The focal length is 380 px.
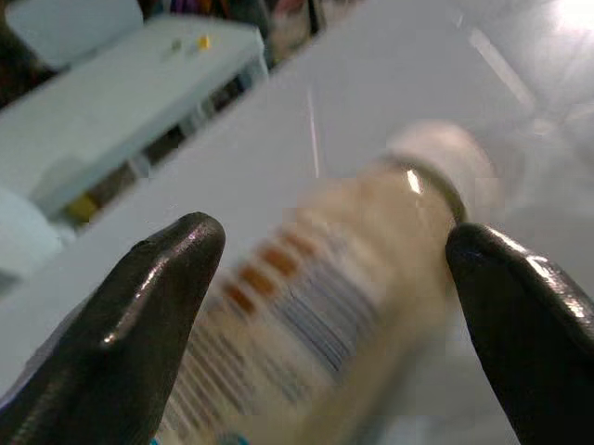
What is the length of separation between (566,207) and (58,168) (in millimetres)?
892

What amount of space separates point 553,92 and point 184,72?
2.850ft

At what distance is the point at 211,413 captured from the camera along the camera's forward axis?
3.69 inches

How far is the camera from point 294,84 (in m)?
0.254

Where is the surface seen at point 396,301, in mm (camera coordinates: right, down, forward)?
(24, 20, 92)

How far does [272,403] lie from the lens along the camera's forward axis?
9.4cm

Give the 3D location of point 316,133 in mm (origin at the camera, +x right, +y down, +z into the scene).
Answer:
(11, -49, 215)

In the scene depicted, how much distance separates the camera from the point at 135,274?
0.224ft

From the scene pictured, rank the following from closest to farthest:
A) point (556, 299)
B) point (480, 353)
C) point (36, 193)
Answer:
point (556, 299), point (480, 353), point (36, 193)

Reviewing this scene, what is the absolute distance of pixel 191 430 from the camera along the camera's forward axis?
0.094 meters

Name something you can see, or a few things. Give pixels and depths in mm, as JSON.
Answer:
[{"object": "blurred bottle", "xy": [353, 297], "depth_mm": 89}]

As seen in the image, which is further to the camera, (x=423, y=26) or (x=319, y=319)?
(x=423, y=26)

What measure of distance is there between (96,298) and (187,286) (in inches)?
0.88

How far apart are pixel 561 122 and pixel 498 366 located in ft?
0.499

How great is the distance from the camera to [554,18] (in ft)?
0.799

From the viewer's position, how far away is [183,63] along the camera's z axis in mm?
939

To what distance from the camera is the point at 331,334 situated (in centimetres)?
8.9

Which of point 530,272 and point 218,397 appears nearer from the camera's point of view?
point 530,272
